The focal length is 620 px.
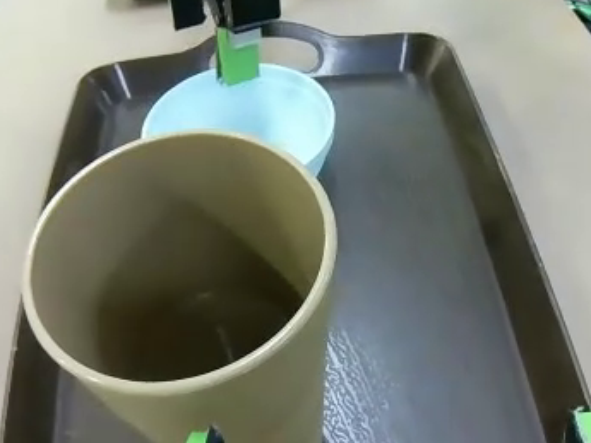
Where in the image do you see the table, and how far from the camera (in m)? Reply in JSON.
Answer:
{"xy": [571, 177], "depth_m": 0.391}

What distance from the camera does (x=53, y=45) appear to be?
0.542m

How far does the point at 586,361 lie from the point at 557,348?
3.4 centimetres

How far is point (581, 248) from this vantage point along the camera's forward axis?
1.152 feet

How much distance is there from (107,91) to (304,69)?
6.06 inches

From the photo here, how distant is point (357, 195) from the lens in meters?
0.388

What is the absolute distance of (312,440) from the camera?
0.235 meters

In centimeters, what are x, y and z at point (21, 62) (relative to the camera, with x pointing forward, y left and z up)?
(53.0, 25.7, 14.7)

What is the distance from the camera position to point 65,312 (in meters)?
0.174

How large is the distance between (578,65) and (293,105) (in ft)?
0.867

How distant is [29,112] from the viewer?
477 mm

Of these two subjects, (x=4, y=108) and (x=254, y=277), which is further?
(x=4, y=108)

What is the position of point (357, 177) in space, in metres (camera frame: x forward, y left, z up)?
(0.398, -0.039, 0.029)

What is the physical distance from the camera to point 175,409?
0.473 ft

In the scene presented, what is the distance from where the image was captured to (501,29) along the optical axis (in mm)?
508

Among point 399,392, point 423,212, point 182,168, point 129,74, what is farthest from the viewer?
point 129,74

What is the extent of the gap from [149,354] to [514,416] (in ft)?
0.589

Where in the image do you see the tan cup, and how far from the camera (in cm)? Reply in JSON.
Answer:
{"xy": [185, 305], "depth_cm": 24.1}

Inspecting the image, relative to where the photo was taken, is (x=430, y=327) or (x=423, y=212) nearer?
(x=430, y=327)
